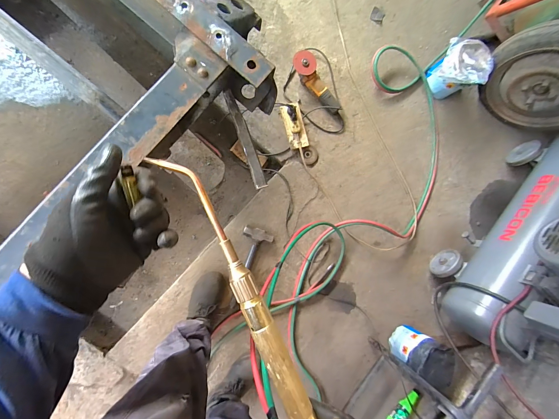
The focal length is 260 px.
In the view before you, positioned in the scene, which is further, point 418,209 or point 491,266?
point 418,209

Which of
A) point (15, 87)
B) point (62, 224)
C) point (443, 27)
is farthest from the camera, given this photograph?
point (443, 27)

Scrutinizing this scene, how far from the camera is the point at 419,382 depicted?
96.1cm

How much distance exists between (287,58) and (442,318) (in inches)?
57.87

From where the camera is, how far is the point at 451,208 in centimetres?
128.7

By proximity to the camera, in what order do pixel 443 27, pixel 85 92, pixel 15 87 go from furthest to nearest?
pixel 443 27
pixel 15 87
pixel 85 92

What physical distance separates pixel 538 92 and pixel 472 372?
130.8 cm

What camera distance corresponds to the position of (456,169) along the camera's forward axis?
131.4 centimetres

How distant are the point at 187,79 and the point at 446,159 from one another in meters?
1.321

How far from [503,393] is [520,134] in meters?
1.168

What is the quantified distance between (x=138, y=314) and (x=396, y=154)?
4.521 feet

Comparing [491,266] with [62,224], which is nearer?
[62,224]

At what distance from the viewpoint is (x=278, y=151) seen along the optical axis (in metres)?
1.162

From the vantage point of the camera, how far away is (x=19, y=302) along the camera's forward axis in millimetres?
221

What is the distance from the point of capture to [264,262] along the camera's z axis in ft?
3.786

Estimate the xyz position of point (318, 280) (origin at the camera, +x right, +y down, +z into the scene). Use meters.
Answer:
(0.181, 0.327, 1.209)

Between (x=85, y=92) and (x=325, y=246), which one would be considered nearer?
(x=85, y=92)

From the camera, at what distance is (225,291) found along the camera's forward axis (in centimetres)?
111.2

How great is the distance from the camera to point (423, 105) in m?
1.280

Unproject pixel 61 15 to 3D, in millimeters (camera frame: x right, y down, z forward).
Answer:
(-638, -570, 775)

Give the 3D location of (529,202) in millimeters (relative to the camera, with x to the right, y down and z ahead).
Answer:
(986, -28, 1042)

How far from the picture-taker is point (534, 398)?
115.9cm

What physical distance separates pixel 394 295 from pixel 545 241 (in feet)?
2.076
